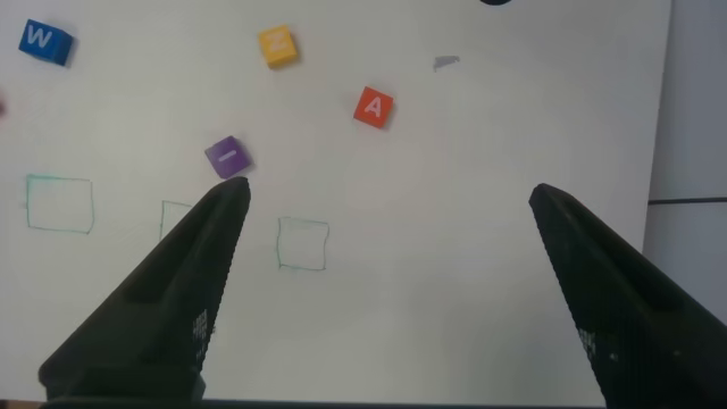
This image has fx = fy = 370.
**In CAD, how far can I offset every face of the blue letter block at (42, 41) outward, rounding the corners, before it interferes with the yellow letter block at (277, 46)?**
17.3 cm

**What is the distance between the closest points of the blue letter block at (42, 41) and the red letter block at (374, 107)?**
27.0 cm

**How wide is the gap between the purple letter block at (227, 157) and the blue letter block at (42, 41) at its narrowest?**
15.4 cm

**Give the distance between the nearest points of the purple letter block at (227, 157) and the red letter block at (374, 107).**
10.8 cm

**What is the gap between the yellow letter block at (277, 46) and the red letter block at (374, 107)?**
7.0 cm

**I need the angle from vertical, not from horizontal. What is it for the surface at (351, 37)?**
90°

